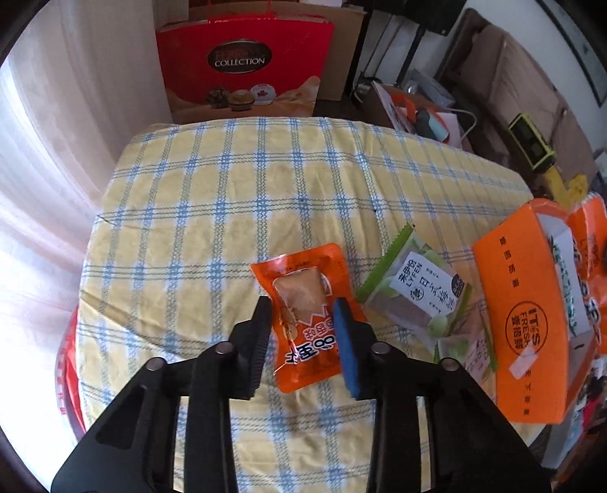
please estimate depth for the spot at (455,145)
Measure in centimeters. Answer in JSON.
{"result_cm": 56.6}
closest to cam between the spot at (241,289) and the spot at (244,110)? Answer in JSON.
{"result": "spot at (241,289)"}
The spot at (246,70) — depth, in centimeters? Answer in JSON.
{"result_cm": 34.1}
